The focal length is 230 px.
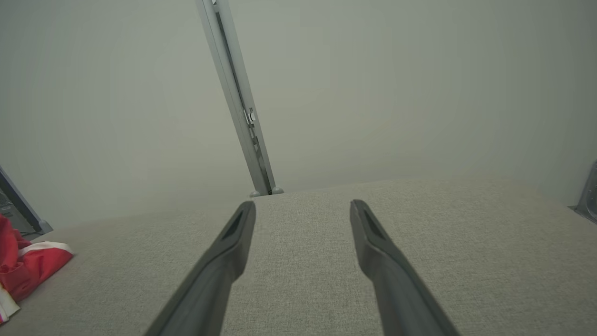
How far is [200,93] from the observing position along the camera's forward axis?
2.151 feet

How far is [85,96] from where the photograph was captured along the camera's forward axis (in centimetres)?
69.0

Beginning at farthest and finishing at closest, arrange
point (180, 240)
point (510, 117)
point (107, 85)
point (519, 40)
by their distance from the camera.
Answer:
point (107, 85) > point (510, 117) > point (519, 40) > point (180, 240)

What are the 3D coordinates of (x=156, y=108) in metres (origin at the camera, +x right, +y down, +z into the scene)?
(-0.408, -0.170, 0.685)

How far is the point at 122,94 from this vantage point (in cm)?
67.8

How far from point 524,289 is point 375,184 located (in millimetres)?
258

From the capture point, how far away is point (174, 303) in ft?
0.187

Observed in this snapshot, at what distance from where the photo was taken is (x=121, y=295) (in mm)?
266

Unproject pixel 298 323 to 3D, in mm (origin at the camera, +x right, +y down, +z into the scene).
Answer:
(0, 138, 197)

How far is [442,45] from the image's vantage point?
555mm

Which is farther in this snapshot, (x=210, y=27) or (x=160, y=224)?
(x=210, y=27)

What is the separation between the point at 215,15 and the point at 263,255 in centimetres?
58.9

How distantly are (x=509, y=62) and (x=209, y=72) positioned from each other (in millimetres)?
731

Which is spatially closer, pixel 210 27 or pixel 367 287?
pixel 367 287

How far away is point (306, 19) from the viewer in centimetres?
57.5

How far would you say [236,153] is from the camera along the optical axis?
2.344ft

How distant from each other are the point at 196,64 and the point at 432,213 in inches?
25.13

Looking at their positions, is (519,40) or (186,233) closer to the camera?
(186,233)

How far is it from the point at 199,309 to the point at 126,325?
261 mm

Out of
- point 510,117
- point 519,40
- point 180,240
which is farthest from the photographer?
point 510,117

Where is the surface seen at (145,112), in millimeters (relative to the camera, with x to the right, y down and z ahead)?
(-443, -161, 691)

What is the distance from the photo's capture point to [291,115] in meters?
0.668

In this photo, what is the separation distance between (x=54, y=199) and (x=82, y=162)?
260 mm
